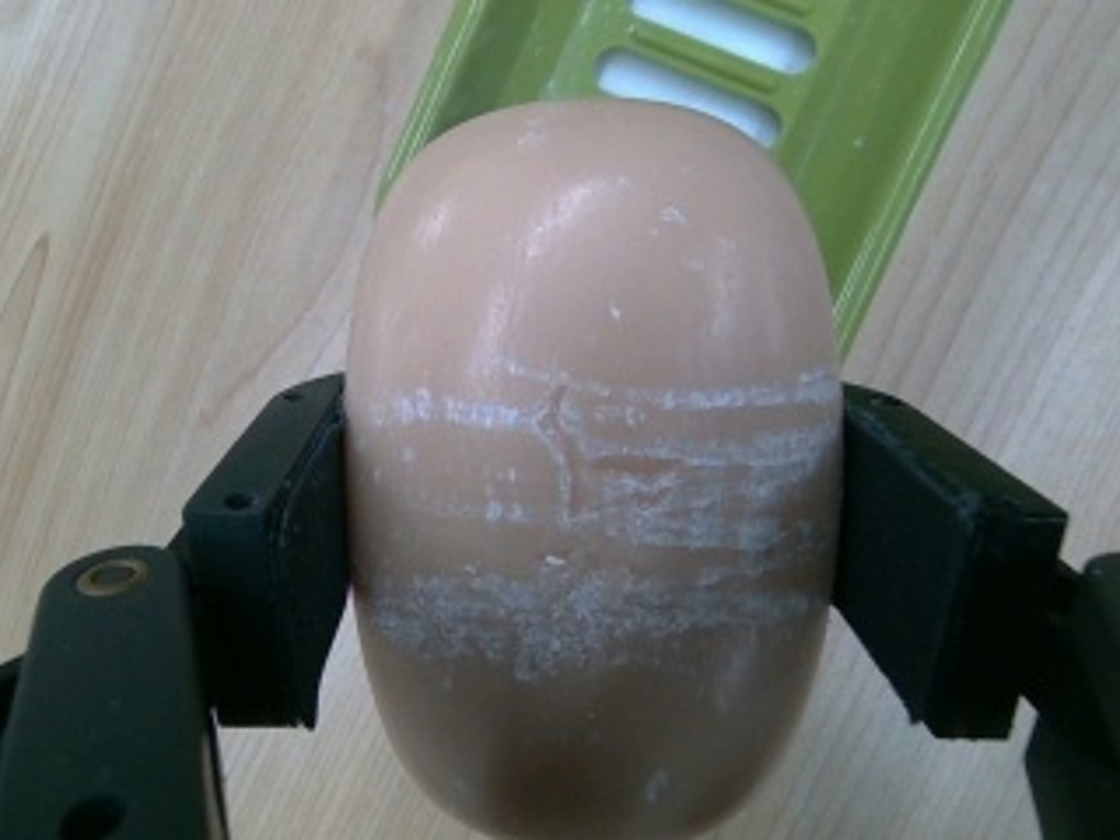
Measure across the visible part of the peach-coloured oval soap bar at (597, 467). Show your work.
Actual size ≈ 5.0 cm
Edge pixels: (348, 467), (838, 467)
Apparent size = 838 - 348 = 490 px
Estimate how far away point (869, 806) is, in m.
0.17
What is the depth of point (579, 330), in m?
0.07
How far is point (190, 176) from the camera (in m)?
0.18
